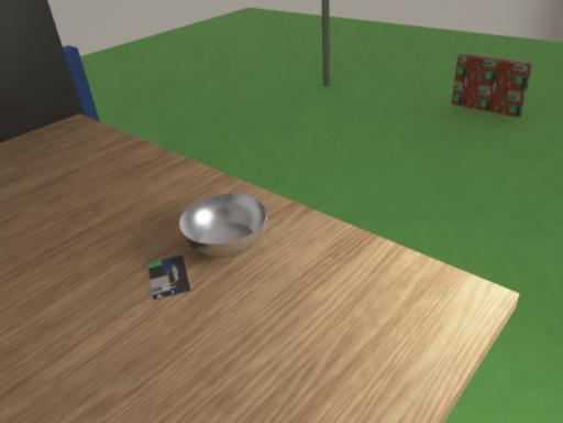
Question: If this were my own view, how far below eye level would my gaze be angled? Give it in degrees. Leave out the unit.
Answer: 34

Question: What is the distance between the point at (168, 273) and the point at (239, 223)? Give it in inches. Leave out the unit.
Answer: 5.9

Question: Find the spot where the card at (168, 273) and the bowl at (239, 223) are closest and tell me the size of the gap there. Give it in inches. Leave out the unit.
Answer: 0.9

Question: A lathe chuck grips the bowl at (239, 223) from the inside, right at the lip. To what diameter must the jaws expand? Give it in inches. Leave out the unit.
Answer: 5.3

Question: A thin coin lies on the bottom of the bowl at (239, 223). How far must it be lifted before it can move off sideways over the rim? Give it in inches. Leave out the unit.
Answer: 1.7

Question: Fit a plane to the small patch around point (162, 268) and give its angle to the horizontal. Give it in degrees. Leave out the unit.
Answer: 0

